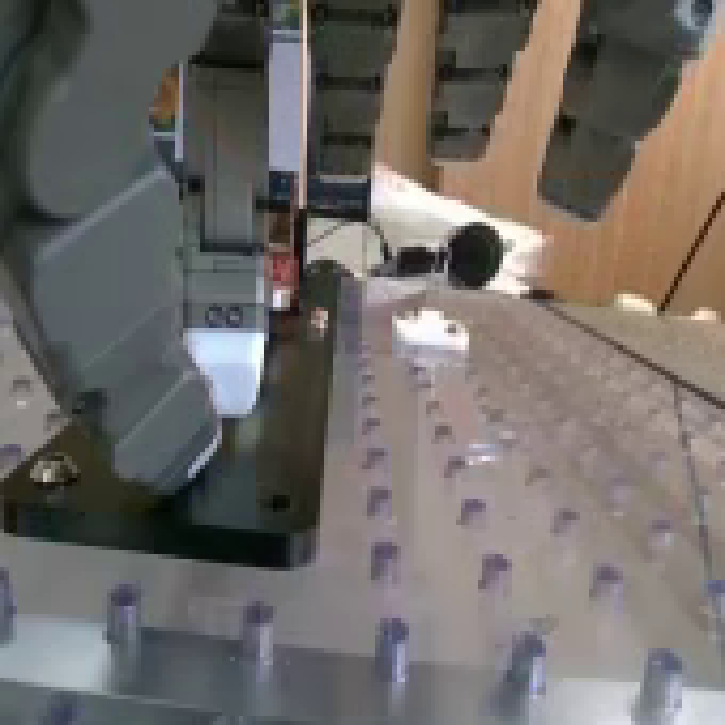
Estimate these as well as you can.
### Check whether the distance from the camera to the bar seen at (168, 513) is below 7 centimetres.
no

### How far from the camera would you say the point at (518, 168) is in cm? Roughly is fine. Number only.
276

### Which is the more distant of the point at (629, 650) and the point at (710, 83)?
point at (710, 83)

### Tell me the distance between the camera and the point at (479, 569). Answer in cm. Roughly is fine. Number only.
13

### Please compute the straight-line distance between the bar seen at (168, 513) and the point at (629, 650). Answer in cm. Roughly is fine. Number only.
9

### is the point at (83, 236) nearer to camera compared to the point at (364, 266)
yes

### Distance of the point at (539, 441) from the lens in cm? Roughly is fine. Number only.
21

